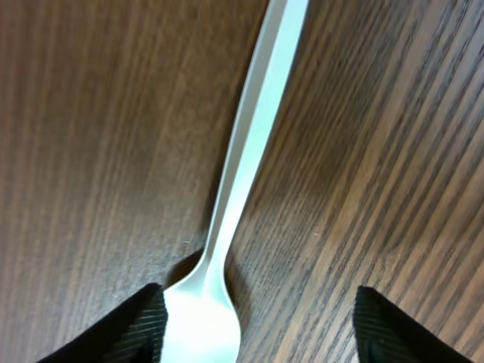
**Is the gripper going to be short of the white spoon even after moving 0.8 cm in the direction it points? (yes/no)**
yes

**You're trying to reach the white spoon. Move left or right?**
left

